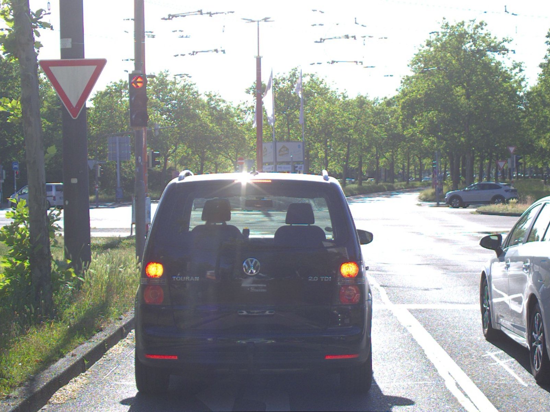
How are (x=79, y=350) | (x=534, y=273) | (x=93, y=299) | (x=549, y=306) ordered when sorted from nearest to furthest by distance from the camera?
(x=549, y=306) → (x=534, y=273) → (x=79, y=350) → (x=93, y=299)

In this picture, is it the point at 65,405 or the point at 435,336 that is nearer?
the point at 65,405

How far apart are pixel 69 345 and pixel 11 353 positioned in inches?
37.8

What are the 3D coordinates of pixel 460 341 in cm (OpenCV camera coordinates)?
(184, 133, 1167)

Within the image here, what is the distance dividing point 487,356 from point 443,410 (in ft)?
8.76

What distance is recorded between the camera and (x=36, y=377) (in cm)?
852

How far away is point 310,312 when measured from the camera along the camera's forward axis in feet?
26.2

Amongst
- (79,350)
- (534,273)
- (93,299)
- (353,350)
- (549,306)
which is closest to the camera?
(353,350)

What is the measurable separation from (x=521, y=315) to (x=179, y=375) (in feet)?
11.0

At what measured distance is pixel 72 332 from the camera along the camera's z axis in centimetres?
1091

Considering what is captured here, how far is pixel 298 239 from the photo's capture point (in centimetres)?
975

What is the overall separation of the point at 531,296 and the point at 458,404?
5.80 ft

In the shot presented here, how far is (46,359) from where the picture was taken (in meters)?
9.42

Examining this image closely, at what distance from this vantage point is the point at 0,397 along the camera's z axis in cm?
774

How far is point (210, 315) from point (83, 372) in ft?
5.49

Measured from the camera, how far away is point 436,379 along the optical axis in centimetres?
943

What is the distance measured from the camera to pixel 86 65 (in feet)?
47.7

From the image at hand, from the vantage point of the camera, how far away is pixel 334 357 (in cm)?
800

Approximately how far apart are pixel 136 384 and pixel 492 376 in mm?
2853

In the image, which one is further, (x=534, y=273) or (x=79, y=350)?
(x=79, y=350)

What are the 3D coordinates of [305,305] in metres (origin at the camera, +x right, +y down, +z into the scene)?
(0.20, 0.67, 8.00)

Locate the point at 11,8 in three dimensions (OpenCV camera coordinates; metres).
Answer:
(-2.75, -2.05, 12.32)

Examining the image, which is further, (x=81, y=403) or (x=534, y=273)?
(x=534, y=273)
